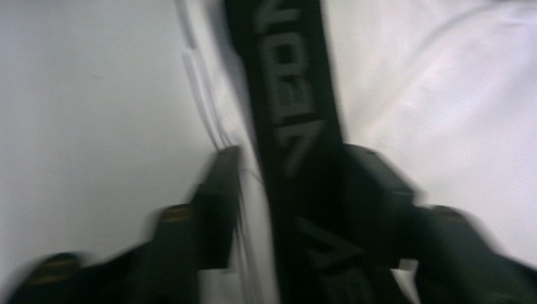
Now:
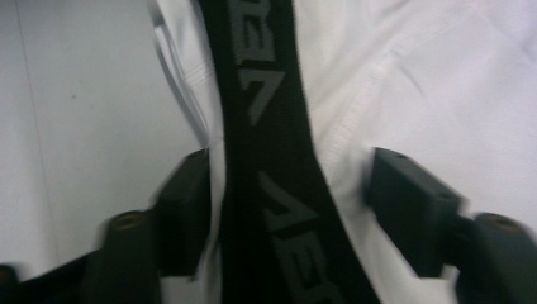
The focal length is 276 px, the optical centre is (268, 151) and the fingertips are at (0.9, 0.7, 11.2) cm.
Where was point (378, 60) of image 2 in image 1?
[407, 93]
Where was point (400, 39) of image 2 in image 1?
[428, 77]
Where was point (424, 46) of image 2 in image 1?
[446, 80]
